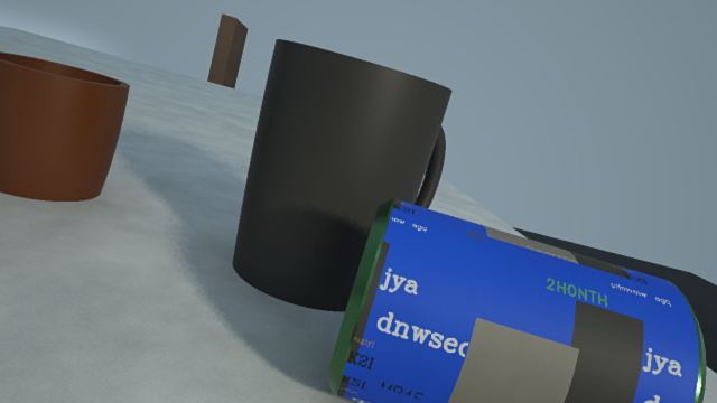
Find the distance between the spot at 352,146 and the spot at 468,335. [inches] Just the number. 4.3
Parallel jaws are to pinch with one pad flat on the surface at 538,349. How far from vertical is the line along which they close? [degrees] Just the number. 69
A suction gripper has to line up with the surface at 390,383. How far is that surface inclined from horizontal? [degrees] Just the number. 71
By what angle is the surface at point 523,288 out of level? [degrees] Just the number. 43
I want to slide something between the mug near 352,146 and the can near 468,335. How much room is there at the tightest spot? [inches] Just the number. 0.9
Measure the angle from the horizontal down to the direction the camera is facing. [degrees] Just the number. 11
